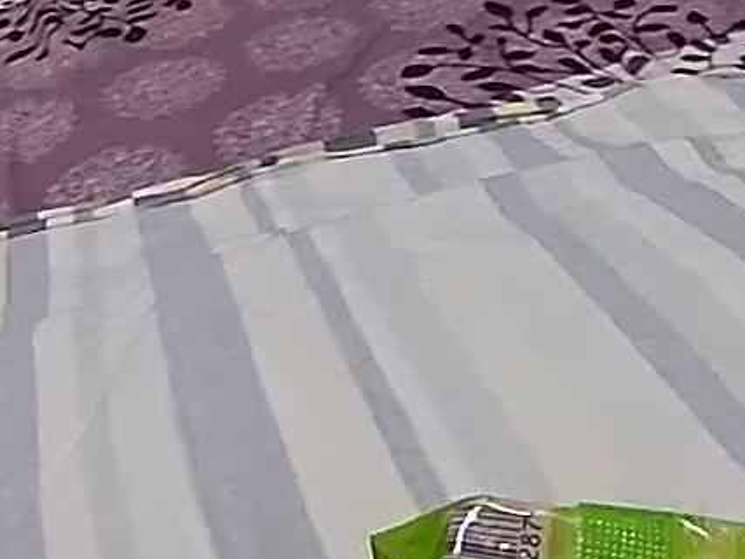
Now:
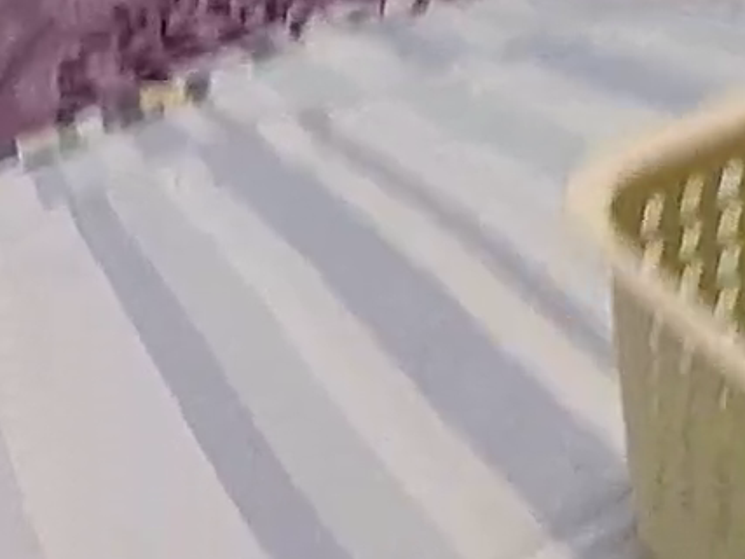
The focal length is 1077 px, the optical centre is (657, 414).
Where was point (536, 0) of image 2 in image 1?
out of view
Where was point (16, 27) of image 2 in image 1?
[350, 25]
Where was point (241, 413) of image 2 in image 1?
[707, 370]
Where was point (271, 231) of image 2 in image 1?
[696, 231]
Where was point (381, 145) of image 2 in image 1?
out of view
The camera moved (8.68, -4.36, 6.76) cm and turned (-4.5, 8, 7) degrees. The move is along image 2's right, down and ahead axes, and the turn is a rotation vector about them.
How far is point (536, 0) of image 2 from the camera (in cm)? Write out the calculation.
Same point in image 1: out of view, so can't triangulate
Depth by eye ≈ 68.1 cm
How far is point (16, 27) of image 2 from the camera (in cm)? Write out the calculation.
Same point in image 1: (350, 25)
Lens distortion: too large to triangulate
Depth by eye ≈ 66.8 cm
